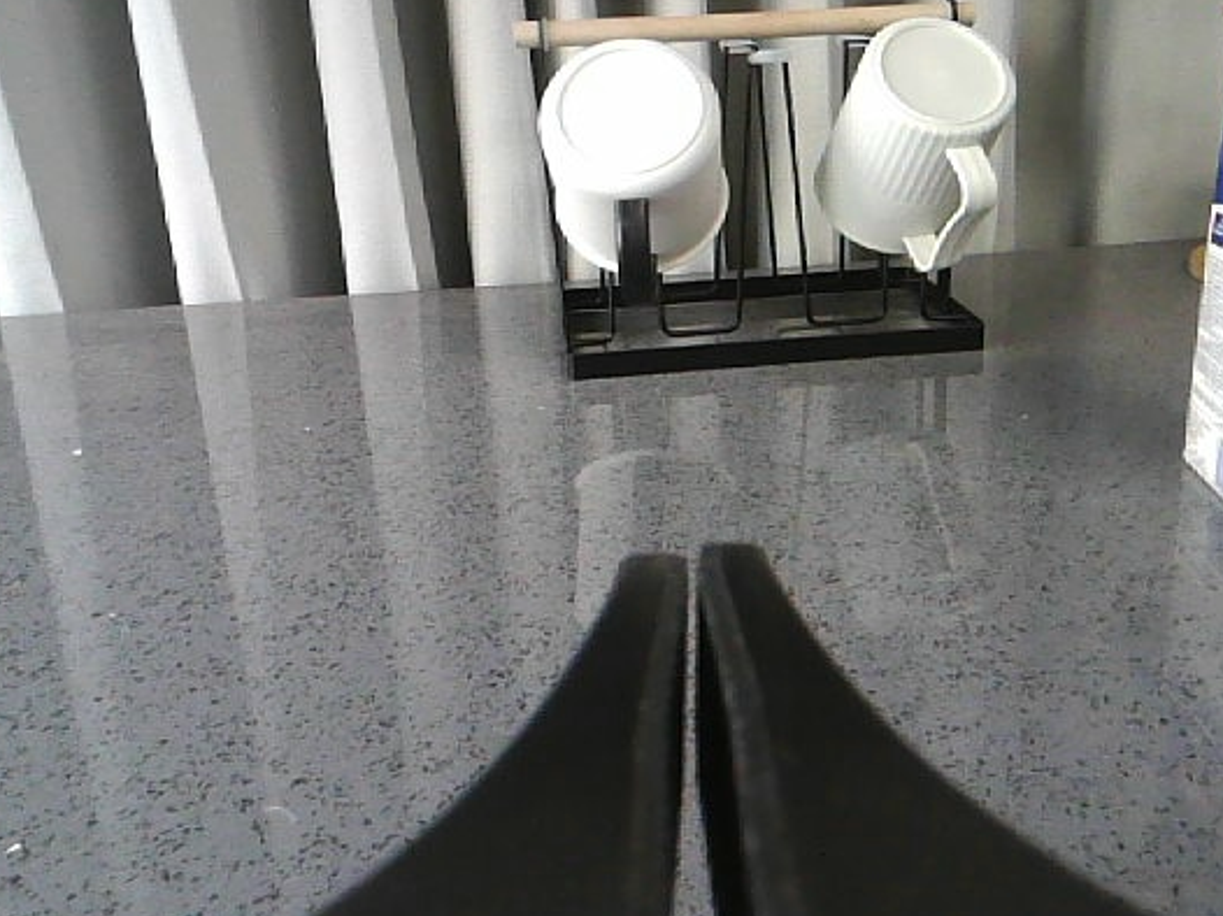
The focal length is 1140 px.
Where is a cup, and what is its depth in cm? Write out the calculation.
Pixel: (907, 180)
Edge pixels: (878, 249), (970, 31)
Apparent size = sqrt((970 - 878)**2 + (249 - 31)**2) = 237 px
True size ~ 11.7 cm
Distance = focal length * true size / apparent size = 1140 * 11.7 / 237 = 56.3 cm
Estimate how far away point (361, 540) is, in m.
0.431
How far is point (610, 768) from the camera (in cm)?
7.5
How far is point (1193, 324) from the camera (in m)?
0.640
